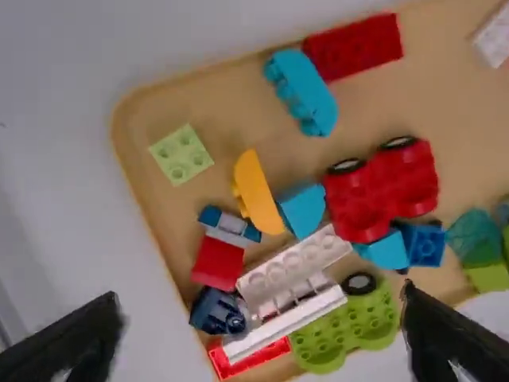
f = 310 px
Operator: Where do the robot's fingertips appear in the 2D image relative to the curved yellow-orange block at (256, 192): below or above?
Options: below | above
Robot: below
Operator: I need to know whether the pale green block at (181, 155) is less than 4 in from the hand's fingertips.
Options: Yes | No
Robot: No
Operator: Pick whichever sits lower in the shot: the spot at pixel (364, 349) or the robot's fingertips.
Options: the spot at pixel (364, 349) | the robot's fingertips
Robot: the spot at pixel (364, 349)
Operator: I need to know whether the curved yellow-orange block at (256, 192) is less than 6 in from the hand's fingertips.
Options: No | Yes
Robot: Yes
